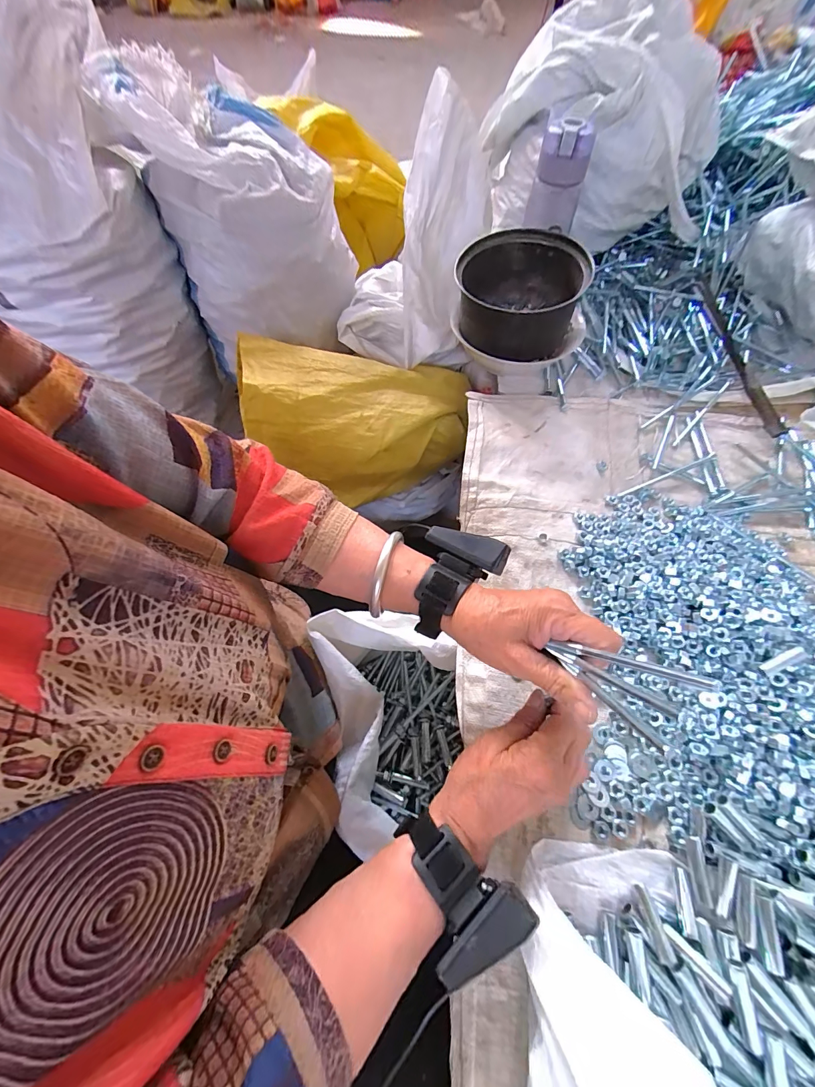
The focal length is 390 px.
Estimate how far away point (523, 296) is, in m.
0.48
